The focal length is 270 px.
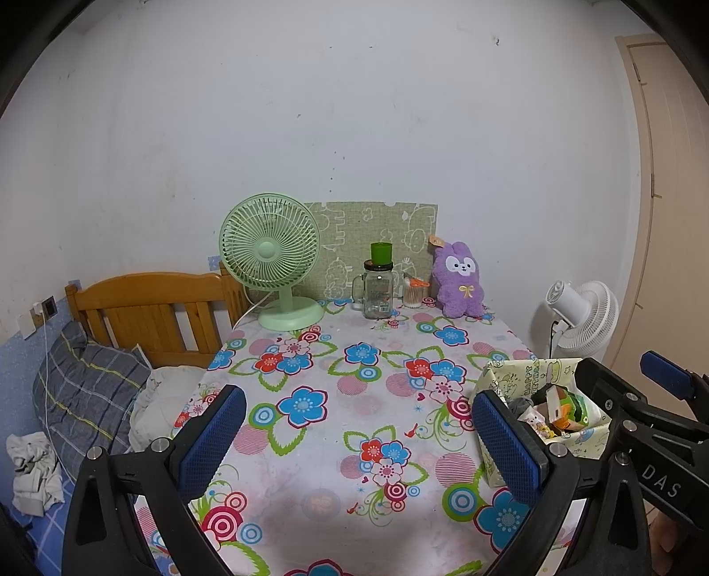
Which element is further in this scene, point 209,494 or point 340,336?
point 340,336

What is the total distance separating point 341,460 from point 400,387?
0.577 ft

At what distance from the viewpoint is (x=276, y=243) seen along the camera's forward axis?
1.667 feet

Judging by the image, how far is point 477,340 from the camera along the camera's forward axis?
0.583 meters

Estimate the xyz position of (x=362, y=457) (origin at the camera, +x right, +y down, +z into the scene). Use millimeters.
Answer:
(6, 196, 325)

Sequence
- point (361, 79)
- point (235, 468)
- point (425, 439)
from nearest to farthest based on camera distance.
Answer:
point (235, 468), point (425, 439), point (361, 79)

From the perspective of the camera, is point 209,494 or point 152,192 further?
point 152,192

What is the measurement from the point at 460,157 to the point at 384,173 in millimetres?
229

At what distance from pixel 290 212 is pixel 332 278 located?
1.014 feet

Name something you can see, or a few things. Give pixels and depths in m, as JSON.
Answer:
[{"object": "green desk fan", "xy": [274, 261], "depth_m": 0.524}, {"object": "green cup", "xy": [382, 254], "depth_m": 0.630}, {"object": "floral tablecloth", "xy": [354, 398], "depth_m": 0.431}, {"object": "small jar", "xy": [414, 295], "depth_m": 0.731}, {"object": "pale yellow patterned box", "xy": [522, 376], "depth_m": 0.346}, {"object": "wooden bed headboard", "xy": [146, 305], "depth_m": 0.737}]

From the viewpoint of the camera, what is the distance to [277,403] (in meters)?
0.415

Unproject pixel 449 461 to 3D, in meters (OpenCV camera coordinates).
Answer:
(0.122, 0.202, 0.308)

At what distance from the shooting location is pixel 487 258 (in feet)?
2.560

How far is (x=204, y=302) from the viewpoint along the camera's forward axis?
75.5 centimetres

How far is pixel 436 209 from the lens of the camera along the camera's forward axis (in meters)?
0.715

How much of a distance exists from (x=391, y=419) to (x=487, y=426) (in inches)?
12.48

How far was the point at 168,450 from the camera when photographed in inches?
2.45

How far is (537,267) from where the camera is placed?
798 millimetres
